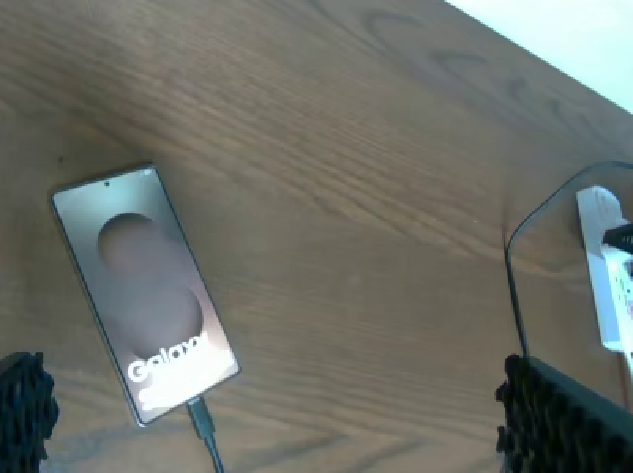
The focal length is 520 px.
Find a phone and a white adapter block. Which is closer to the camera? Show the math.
Phone: at (146, 289), depth ≈ 34.3 cm
White adapter block: at (616, 297), depth ≈ 60.4 cm
Depths: 34.3 < 60.4
Closer: phone
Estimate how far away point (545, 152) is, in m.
0.674
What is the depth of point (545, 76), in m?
0.742
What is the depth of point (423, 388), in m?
0.446
